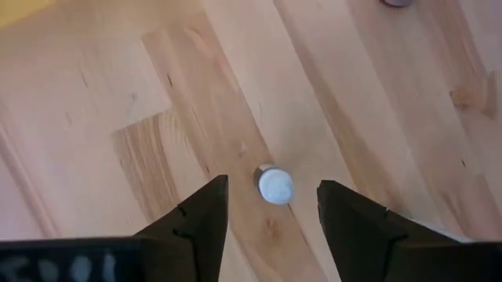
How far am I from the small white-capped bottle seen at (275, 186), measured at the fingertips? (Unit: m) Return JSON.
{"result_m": 0.019}
